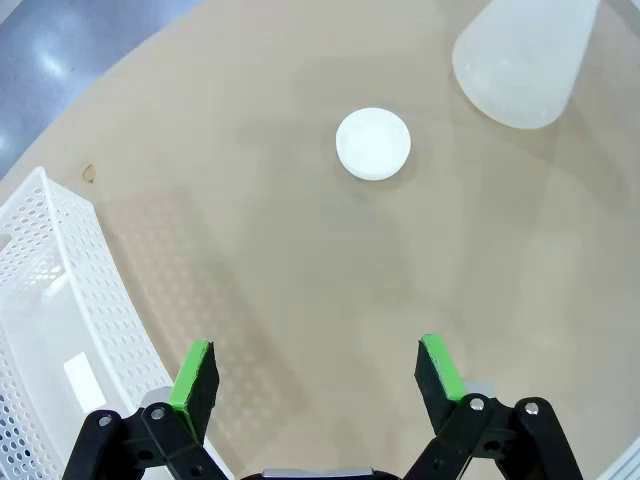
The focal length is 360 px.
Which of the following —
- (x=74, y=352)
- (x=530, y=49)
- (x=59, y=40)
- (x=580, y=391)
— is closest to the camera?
(x=530, y=49)

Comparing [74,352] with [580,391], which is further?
[74,352]

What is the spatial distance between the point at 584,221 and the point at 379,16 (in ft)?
0.80

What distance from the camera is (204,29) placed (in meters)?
0.29

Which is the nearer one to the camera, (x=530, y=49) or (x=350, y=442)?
(x=530, y=49)

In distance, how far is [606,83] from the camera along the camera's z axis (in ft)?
0.80

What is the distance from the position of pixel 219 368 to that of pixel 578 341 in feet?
0.90

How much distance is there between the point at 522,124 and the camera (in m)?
0.24

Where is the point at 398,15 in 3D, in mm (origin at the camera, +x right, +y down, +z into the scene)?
(70, -206, 271)

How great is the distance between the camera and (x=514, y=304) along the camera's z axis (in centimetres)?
23.3

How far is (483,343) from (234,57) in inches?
11.99

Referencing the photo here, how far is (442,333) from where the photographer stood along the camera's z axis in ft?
0.78

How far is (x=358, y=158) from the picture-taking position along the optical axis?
249mm

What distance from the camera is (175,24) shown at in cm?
29.5

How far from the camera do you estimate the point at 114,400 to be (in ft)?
0.84

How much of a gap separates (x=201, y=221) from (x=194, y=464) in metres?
0.21

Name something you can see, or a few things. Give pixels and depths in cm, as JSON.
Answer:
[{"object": "white basket", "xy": [60, 300], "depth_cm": 27.1}]

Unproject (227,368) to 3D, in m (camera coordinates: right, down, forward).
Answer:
(-0.067, 0.088, 0.249)
